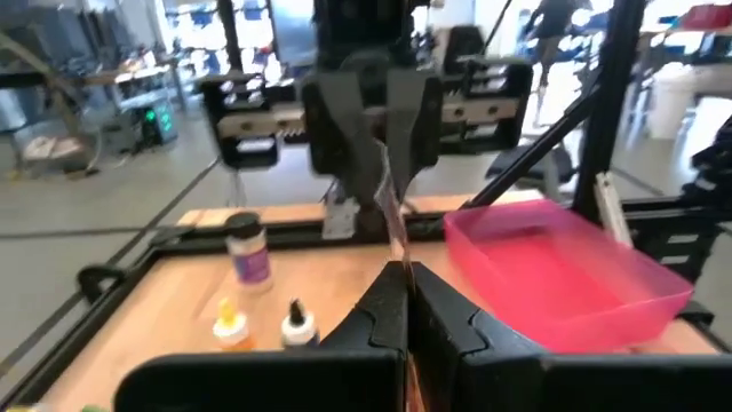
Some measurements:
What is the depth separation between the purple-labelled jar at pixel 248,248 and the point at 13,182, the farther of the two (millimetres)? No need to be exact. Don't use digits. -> Three thousand one hundred sixty-eight millimetres.
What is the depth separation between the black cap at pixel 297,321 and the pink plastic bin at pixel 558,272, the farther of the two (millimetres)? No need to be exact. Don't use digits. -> One hundred ninety-six millimetres.
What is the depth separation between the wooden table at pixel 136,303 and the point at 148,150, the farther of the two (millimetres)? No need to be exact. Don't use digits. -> Three thousand nine hundred fifty-four millimetres.
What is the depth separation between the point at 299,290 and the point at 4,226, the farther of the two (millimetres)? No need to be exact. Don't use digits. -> Two thousand two hundred sixty-seven millimetres.
